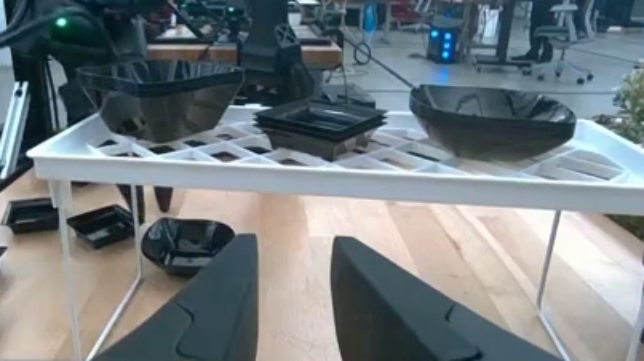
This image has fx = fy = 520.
> Now find how far the spot at (205, 291) is from the spot at (612, 286). In centimeters, please. Digits only.
48.7
> ok so the spot at (205, 291) and the spot at (90, 277), which one is further away from the camera in this shot
spot at (90, 277)
> the depth at the spot at (435, 182) in centimeters? Digits only.
27.3
> Find the distance between the spot at (403, 126) and the camera. In centimeters, please. Digits only.
37.2
> Depth to the spot at (99, 216), please. In centimeters, please. Digits only.
51.6
> Does the spot at (564, 341) lie beyond 20 cm of the camera? Yes or no?
Yes.
> Quick sanity check: the spot at (612, 286) more than 30 cm out from the camera? Yes or no?
Yes.
